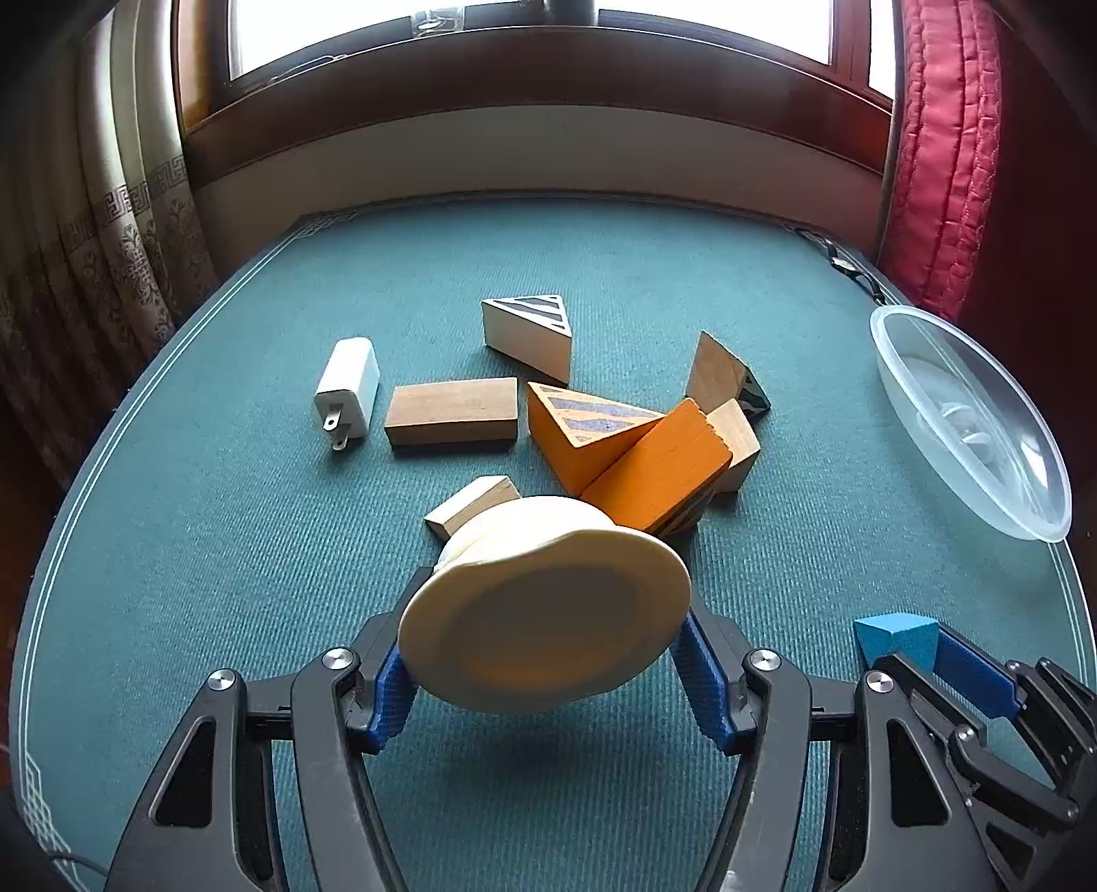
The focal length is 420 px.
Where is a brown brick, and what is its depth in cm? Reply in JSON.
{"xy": [452, 412], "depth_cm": 18.1}
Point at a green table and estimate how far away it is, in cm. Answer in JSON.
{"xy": [205, 549], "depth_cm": 14.7}
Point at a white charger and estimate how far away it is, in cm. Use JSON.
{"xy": [347, 388], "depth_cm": 16.9}
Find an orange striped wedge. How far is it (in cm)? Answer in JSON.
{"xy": [583, 429], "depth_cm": 15.3}
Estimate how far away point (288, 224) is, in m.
0.470
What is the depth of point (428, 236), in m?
0.361
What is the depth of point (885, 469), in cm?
18.0
